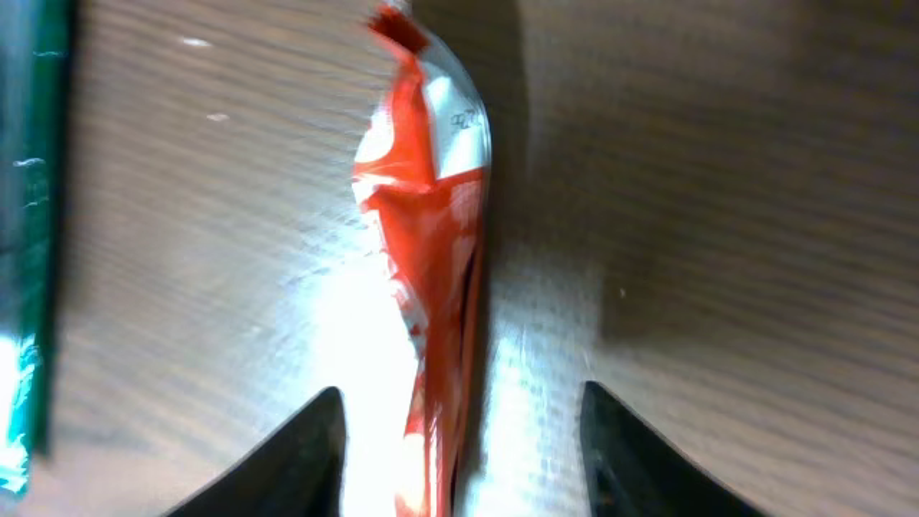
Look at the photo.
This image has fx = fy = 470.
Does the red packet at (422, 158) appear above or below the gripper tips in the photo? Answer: The red packet at (422, 158) appears above the gripper tips in the photo.
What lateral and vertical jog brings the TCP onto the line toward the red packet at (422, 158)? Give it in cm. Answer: To point right at the red packet at (422, 158), I need to shift 0.6 cm to the left and 5.3 cm up.
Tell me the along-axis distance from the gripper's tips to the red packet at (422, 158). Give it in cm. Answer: Along the tool axis, the red packet at (422, 158) sits beyond the tool tip by 1.0 cm.
